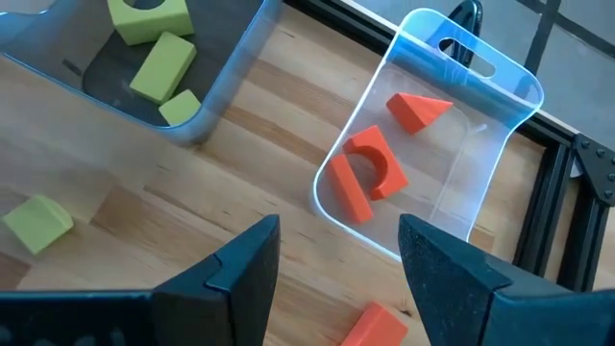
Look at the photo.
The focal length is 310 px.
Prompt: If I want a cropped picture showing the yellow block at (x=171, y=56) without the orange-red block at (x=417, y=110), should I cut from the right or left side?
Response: right

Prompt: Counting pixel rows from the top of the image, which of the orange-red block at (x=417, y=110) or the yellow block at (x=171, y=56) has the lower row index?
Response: the yellow block

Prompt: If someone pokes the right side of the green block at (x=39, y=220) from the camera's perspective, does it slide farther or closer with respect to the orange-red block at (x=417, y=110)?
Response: farther

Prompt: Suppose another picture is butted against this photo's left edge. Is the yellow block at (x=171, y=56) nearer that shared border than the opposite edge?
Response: yes

